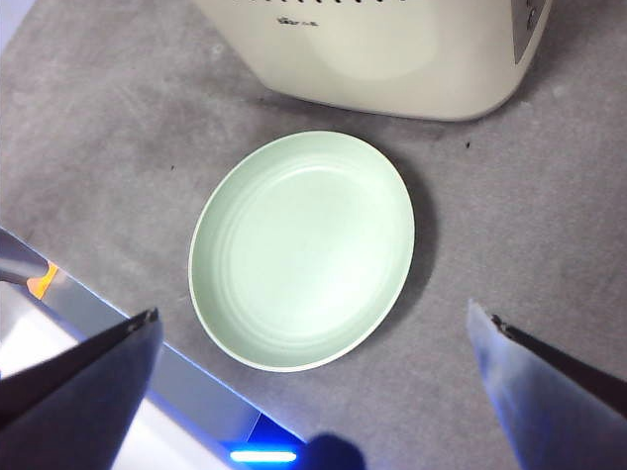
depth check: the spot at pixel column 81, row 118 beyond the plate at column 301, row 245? yep
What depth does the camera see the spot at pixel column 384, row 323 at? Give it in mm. Depth: 327 millimetres.
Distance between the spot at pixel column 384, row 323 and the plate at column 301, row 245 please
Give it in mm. I'd say 94 millimetres.
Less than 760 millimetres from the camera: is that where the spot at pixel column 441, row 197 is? yep
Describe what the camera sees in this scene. An empty pale green plate lies on a mottled grey surface. Behind it is the lower part of a cream-coloured object with a row of small dark holes. Blurry dark gripper fingers show at the left and right edges, and there is a bright blue light at the bottom.
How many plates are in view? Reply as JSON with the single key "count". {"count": 1}
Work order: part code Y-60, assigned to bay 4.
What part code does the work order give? Y-60
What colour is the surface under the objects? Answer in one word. Grey
